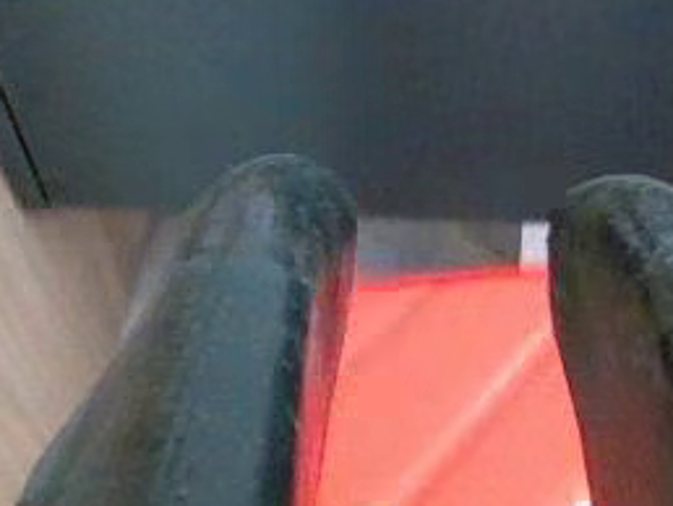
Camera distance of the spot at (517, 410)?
34.1 centimetres.
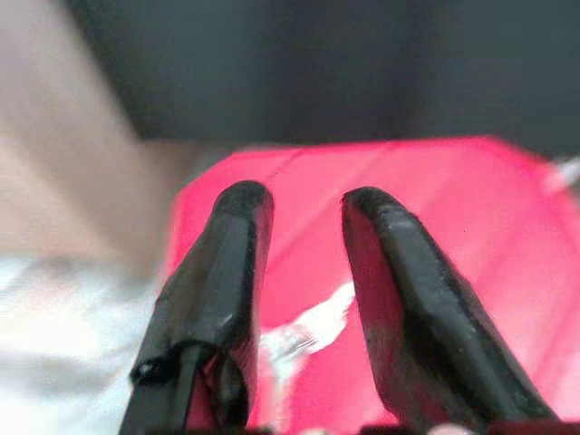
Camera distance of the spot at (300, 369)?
18.0 centimetres.
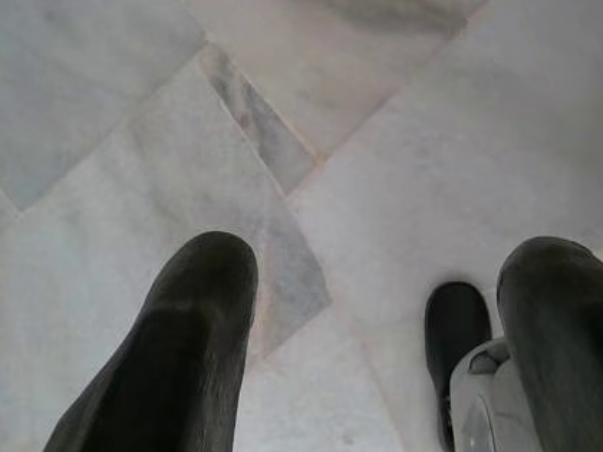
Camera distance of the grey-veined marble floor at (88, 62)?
72.1 centimetres.
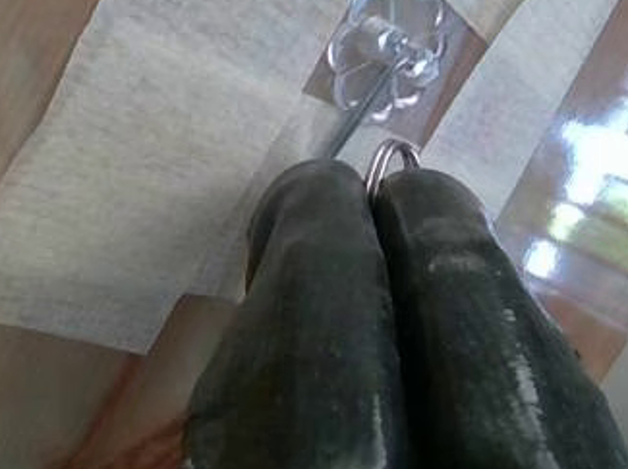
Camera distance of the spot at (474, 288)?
6.8 centimetres.
